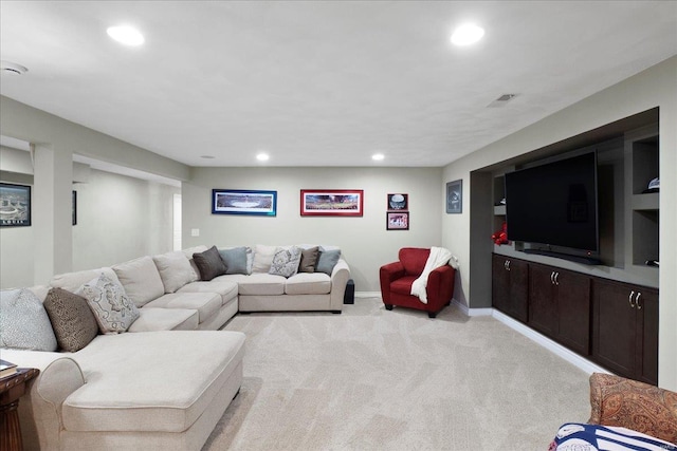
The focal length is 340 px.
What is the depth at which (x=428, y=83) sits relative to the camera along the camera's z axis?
90.4 inches

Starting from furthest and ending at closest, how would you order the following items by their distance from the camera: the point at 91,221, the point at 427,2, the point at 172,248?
1. the point at 172,248
2. the point at 91,221
3. the point at 427,2

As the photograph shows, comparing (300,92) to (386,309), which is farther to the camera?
(386,309)

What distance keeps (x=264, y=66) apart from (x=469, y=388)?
279 centimetres

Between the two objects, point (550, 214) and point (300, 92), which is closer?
point (300, 92)

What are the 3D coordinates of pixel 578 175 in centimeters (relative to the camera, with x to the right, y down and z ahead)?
(213, -44, 299)

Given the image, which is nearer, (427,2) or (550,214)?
(427,2)

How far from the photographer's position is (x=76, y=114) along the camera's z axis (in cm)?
306

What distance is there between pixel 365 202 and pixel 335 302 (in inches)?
76.6

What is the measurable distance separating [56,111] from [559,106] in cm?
428

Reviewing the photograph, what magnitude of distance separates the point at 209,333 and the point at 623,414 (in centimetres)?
245

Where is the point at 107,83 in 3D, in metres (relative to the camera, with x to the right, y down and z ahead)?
(-1.63, -1.00, 2.37)

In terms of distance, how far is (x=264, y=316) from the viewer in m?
4.68

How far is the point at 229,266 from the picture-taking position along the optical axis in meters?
5.23

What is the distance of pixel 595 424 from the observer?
150 centimetres

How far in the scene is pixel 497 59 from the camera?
195cm

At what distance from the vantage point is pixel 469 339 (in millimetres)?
3801

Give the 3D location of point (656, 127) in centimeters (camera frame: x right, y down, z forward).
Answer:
(228, -70, 241)

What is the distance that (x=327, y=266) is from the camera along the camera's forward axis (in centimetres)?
532

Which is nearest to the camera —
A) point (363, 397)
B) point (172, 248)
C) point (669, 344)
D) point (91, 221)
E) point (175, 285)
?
point (669, 344)

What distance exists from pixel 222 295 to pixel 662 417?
153 inches

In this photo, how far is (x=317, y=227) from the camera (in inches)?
235

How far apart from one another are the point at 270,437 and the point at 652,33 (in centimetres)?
302
